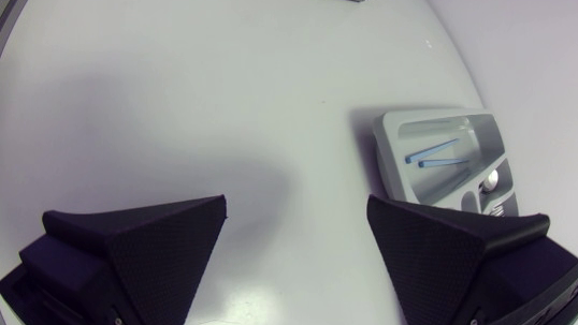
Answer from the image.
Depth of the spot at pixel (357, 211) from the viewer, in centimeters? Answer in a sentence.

Relative to the camera, the spot at pixel (357, 211) sits at a depth of 18.1cm.

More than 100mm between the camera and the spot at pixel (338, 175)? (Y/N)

Y

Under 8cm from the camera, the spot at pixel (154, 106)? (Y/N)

N

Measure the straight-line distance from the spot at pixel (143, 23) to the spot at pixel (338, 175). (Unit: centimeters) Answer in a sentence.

Between the spot at pixel (143, 23) and the spot at pixel (338, 175), the distance is 18.7cm.

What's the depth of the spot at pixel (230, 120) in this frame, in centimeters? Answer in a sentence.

From where the picture was taken, the spot at pixel (230, 120) is about 15.0cm away.

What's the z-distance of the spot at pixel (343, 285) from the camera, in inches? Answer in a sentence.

The spot at pixel (343, 285) lies at roughly 6.2in from the camera.

